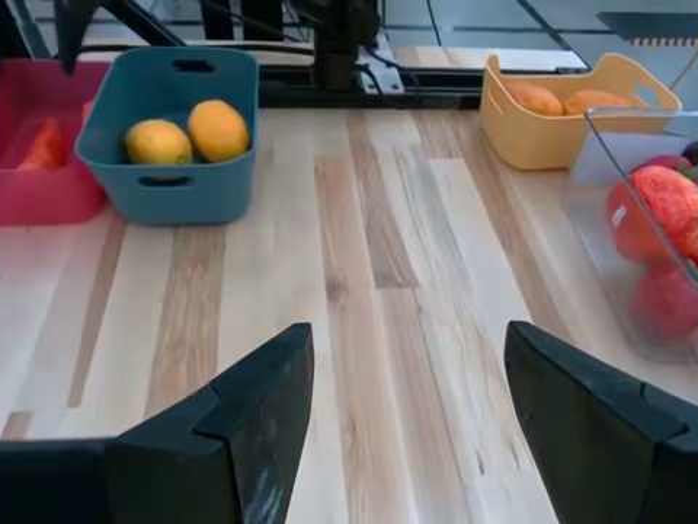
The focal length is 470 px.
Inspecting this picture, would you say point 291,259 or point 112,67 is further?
point 112,67

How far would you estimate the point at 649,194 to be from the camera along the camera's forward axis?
368 mm

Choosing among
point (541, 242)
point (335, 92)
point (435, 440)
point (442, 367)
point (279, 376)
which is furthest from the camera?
point (335, 92)

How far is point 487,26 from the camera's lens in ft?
9.912

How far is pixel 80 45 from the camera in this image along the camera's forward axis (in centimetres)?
35.8

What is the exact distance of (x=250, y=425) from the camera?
65 millimetres

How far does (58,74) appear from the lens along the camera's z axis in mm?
514

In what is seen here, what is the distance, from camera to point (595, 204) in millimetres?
459

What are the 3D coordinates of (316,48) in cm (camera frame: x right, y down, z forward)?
(-3.8, -25.4, 56.1)

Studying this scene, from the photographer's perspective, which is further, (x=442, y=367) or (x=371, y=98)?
(x=371, y=98)

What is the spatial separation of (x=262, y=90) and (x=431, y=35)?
104.79 inches

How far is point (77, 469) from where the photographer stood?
36 millimetres

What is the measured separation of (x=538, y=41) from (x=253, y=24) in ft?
9.175

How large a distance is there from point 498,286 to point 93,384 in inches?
13.25

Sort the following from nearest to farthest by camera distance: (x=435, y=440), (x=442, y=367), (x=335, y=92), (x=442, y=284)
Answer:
1. (x=435, y=440)
2. (x=442, y=367)
3. (x=442, y=284)
4. (x=335, y=92)

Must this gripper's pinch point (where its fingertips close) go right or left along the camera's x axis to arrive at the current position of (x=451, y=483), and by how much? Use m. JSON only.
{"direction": "right", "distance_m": 0.054}

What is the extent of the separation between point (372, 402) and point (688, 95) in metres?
3.188

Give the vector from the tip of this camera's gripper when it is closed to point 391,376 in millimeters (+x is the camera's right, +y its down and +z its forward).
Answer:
(19, 68, 250)

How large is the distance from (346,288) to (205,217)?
0.148m

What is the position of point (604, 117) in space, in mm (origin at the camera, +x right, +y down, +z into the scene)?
(257, -145, 461)

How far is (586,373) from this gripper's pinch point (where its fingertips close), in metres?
0.041

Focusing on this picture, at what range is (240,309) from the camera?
1.283ft

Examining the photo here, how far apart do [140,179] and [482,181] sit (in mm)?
350

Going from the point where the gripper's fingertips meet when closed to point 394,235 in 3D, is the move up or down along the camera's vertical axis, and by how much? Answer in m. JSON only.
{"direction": "up", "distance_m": 0.046}

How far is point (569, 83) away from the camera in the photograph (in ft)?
1.960

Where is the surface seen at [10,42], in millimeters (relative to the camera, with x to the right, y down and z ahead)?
(-353, -229, 500)
